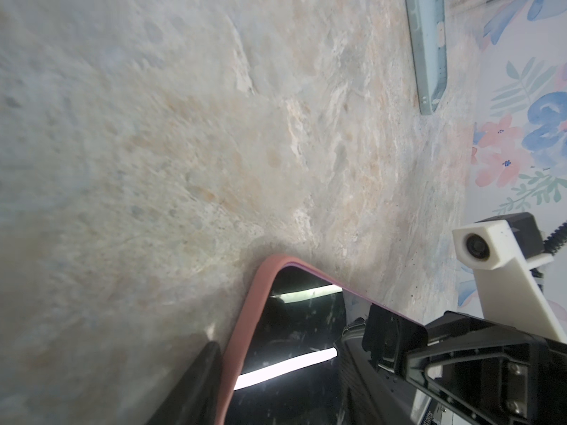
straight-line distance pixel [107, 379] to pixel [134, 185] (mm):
56
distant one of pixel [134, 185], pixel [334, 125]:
pixel [334, 125]
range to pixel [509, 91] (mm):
520
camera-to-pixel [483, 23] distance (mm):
475
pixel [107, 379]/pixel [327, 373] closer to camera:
pixel [107, 379]
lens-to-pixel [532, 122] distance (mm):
499
